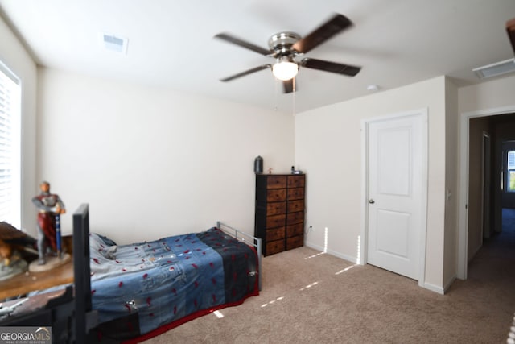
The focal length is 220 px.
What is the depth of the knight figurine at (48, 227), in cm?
84.1
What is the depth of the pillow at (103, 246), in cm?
238.9
